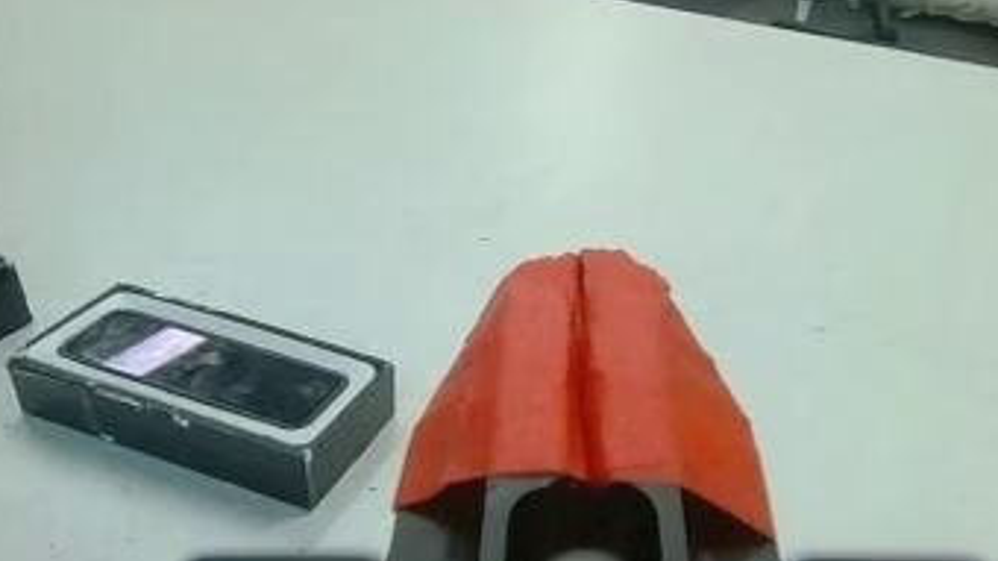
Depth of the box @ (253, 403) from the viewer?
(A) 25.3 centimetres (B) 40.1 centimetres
A
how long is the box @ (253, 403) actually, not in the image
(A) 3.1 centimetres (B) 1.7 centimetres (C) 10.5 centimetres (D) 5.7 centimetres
C
